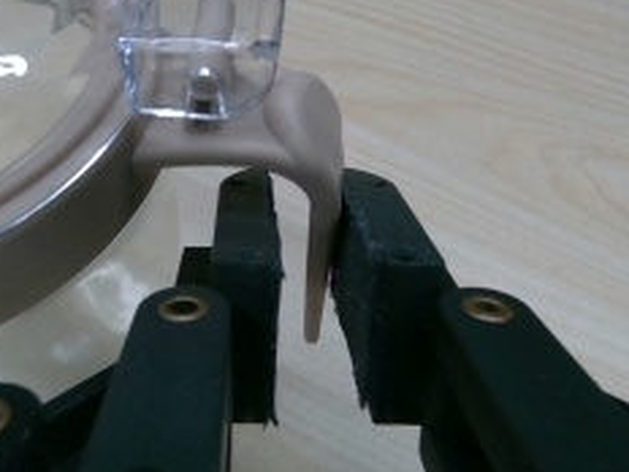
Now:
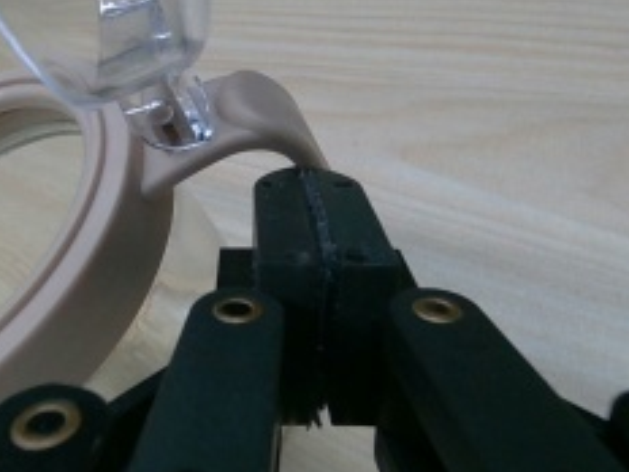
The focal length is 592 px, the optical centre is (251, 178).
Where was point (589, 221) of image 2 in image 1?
[480, 185]
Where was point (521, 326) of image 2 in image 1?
hidden
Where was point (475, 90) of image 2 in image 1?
[391, 61]
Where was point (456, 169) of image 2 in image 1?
[374, 124]
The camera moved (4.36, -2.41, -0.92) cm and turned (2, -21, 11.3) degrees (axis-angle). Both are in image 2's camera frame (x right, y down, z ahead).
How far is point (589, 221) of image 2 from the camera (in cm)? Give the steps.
In image 1: (480, 185)
Lens distortion: small
With the camera's turn undone = (480, 185) rotated by (-2, 21, -11.3) degrees = (783, 128)
Shift in x = 783 − 589 = 194 px
Pixels from centre = 783 − 251 = 532 px
Depth = (focal length × move right − pixels from centre × move ahead) / shift = (592 × 4.36 − 532 × (-0.92)) / 194 = (2581.12 − (-489.44)) / 194 = 3070.56 / 194 = 15.8 cm
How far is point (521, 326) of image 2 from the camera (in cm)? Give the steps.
In image 1: hidden, so can't triangulate
Estimated depth ≈ 14.8 cm
